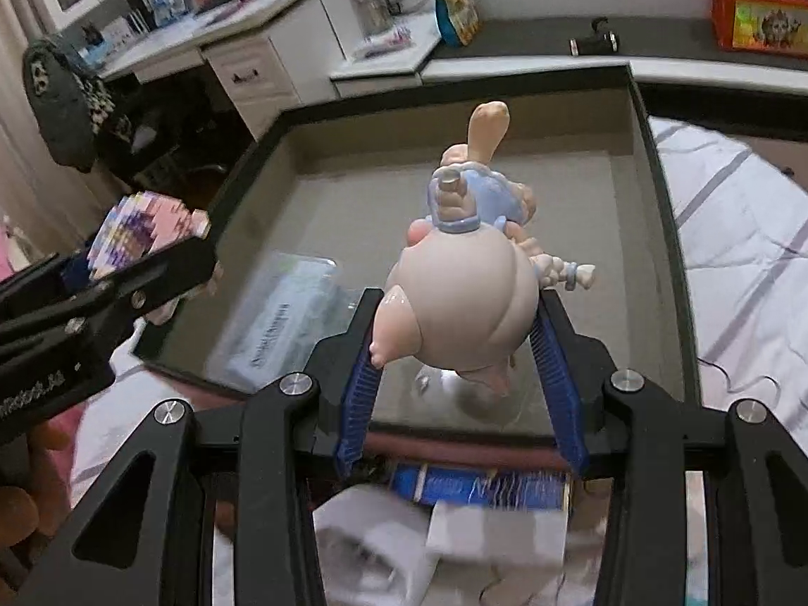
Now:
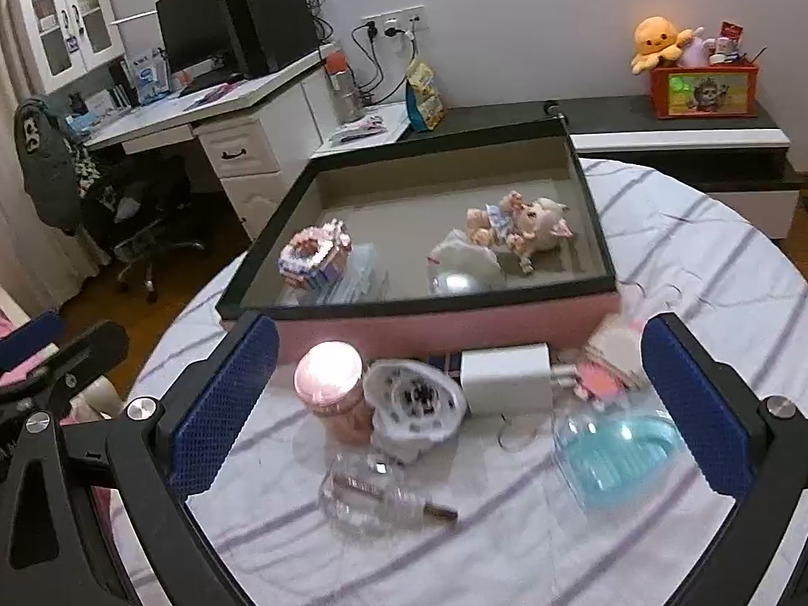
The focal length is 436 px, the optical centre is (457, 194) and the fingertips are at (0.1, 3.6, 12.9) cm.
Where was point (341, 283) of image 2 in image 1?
[283, 327]
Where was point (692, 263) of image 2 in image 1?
[801, 336]
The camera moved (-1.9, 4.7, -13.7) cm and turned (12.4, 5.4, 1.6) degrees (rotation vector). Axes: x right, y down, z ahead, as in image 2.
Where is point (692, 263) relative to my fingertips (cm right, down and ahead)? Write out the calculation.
Match in image 1: (801, 336)
Lens distortion: too large to triangulate
Estimated depth: about 29.2 cm
Right of the camera: about 17.8 cm
Down from the camera: about 5.3 cm
Offset = (right, down, depth) - fingertips = (17.8, 5.3, 29.2) - (0.1, 3.6, 12.9) = (17.7, 1.7, 16.3) cm
Between the fingers? no
